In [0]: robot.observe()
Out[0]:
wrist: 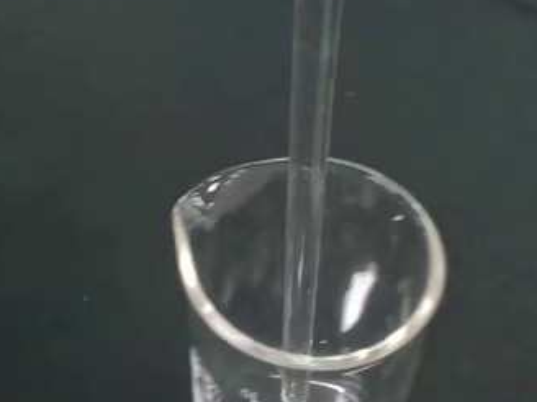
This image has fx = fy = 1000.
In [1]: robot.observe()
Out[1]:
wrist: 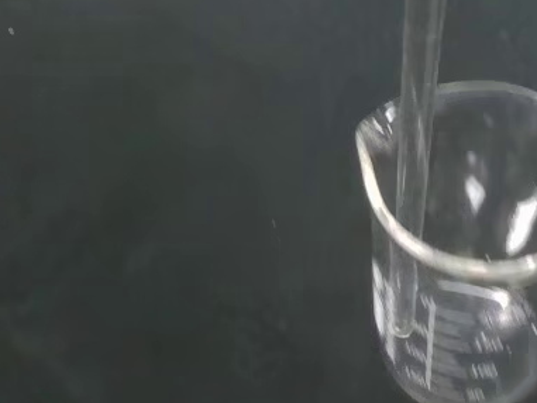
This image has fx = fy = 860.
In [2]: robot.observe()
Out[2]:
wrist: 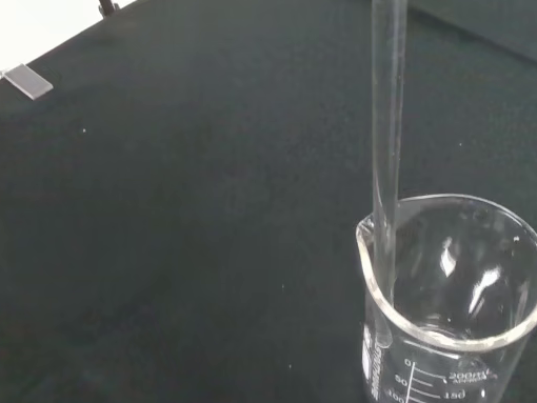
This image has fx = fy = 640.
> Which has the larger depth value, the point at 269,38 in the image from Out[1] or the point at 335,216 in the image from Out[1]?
The point at 269,38 in the image from Out[1] is more distant.
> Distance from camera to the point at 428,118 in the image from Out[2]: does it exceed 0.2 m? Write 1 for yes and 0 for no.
1
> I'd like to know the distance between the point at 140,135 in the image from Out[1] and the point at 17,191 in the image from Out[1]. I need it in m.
Best guess: 0.058 m.
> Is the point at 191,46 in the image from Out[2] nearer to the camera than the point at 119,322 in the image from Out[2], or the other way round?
The point at 119,322 in the image from Out[2] is in front.
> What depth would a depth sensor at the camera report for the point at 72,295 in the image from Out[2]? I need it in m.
It's about 0.358 m away.
